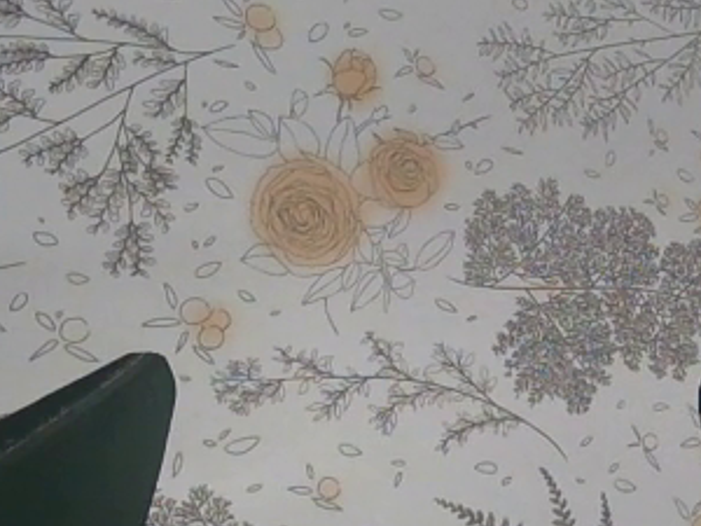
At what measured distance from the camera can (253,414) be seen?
298 millimetres

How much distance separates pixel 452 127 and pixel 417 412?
10.8cm

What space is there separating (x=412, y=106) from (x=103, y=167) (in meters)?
0.11

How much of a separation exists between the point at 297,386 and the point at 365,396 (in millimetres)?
24

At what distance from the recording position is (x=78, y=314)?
287 millimetres

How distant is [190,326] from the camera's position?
0.30m

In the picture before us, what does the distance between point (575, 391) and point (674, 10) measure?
0.592 ft

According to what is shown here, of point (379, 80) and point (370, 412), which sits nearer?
point (370, 412)

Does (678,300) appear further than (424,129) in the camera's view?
Yes

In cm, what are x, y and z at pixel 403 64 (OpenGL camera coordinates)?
(2.0, 7.4, -34.3)

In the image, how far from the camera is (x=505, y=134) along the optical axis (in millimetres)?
353

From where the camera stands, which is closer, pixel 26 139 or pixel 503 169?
pixel 26 139

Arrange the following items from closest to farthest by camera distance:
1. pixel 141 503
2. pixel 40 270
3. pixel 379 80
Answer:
pixel 141 503 → pixel 40 270 → pixel 379 80

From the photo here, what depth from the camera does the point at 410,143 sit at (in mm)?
338

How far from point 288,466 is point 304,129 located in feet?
0.38

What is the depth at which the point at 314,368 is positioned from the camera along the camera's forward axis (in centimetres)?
30.8

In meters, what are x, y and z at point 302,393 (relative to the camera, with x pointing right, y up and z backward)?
(-0.015, -0.043, -0.305)

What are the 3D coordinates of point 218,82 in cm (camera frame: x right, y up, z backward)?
(-4.4, 6.1, -31.7)

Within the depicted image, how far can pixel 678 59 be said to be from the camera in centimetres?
39.2

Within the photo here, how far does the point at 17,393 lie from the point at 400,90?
16.7cm

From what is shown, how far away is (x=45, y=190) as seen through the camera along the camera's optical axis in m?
0.29

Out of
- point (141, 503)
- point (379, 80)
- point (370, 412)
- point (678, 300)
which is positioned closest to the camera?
point (141, 503)

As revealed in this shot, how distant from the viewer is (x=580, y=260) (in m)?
0.35
